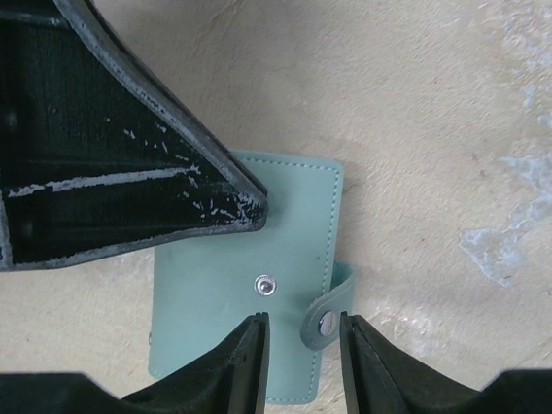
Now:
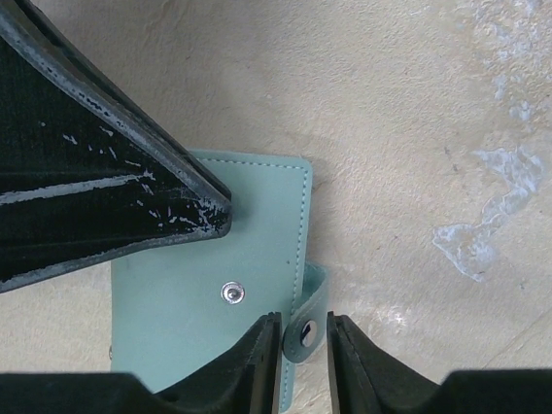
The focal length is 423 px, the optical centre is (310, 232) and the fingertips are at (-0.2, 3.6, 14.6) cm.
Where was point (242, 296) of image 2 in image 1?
[274, 289]
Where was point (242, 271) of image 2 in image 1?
[275, 265]
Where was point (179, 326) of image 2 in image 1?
[213, 315]
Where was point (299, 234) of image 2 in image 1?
[330, 232]
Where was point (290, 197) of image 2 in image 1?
[321, 196]
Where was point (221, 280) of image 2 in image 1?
[254, 273]
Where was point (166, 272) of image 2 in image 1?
[205, 263]
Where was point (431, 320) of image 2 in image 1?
[456, 322]
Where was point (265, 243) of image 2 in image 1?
[297, 239]
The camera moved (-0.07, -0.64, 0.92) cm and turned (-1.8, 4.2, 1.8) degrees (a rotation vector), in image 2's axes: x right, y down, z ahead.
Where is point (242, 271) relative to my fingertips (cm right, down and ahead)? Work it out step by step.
In image 1: (275, 265)
Lens distortion: small
Without the rotation = (275, 265) rotated by (1.8, -4.2, -1.8) degrees = (244, 253)
Shift in y = 253 - 271 = -18 px
Pixels from centre = 253 - 232 = 21 px
Depth = (focal length × move down - pixels from centre × move ahead) / shift = (423 × (-0.64) - 21 × 0.92) / (-18) = (-270.72 - 19.32) / (-18) = -290.04 / (-18) = 16.1 cm
Right of the camera = (x - centre x) × depth / focal length = (242 - 310) × 16.1 / 423 = -2.6 cm
Down from the camera = (y - centre y) × depth / focal length = (271 - 232) × 16.1 / 423 = 1.5 cm
Offset = (right, down, depth) - fingertips = (-2.6, 1.5, 16.1) - (-0.2, 3.6, 14.6) = (-2.4, -2.1, 1.5) cm
Between the fingers? no
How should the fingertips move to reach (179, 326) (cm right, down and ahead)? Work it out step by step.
In image 1: (213, 315)
Lens distortion: small
Without the rotation = (213, 315) rotated by (1.8, -4.2, -1.8) degrees = (183, 306)
Shift in y = 306 - 326 = -20 px
Pixels from centre = 306 - 232 = 74 px
Depth = (focal length × move down - pixels from centre × move ahead) / shift = (423 × (-0.64) - 74 × 0.92) / (-20) = (-270.72 - 68.08) / (-20) = -338.8 / (-20) = 16.9 cm
Right of the camera = (x - centre x) × depth / focal length = (179 - 310) × 16.9 / 423 = -5.2 cm
Down from the camera = (y - centre y) × depth / focal length = (326 - 232) × 16.9 / 423 = 3.8 cm
Offset = (right, down, depth) - fingertips = (-5.2, 3.8, 16.9) - (-0.2, 3.6, 14.6) = (-5.0, 0.2, 2.3) cm
Between the fingers? no
